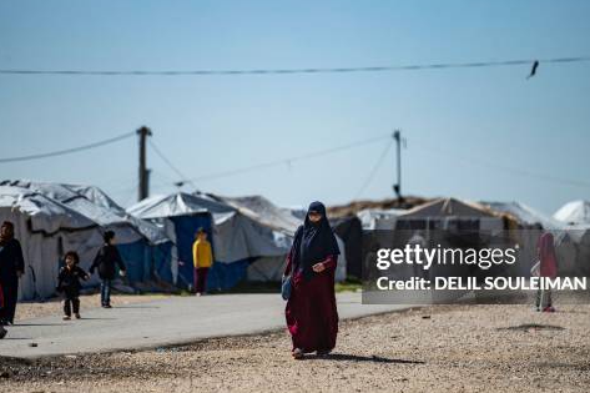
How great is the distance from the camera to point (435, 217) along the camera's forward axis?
132 ft

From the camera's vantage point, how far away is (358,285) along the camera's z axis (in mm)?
38077

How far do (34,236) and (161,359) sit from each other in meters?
16.1

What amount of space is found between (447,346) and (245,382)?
200 inches

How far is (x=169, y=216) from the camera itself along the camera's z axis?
34.3 metres

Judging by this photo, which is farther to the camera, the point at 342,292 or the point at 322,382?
the point at 342,292

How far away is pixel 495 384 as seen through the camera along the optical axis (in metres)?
11.0

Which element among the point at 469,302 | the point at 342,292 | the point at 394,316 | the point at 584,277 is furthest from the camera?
the point at 584,277

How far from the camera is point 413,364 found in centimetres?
1249

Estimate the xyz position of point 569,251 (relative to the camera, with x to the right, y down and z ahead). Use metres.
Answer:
(11.13, 2.23, 45.30)

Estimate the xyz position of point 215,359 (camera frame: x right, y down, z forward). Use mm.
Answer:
(-907, 1857, 12703)

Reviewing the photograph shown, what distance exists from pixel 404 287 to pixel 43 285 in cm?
1007

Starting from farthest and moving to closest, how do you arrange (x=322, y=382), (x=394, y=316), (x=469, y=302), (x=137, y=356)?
(x=469, y=302)
(x=394, y=316)
(x=137, y=356)
(x=322, y=382)

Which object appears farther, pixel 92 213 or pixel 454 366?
pixel 92 213

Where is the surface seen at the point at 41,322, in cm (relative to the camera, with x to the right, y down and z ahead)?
(-423, 211, 1868)

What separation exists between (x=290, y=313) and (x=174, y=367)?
1.72 metres

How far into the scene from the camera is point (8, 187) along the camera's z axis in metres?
29.6

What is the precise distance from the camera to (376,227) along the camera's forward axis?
4202 cm

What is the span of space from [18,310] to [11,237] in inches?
212

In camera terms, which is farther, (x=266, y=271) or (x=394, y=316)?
(x=266, y=271)

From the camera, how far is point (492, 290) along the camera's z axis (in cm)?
3200

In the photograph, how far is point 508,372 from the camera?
12029 millimetres

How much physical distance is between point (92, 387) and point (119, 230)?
21422 mm
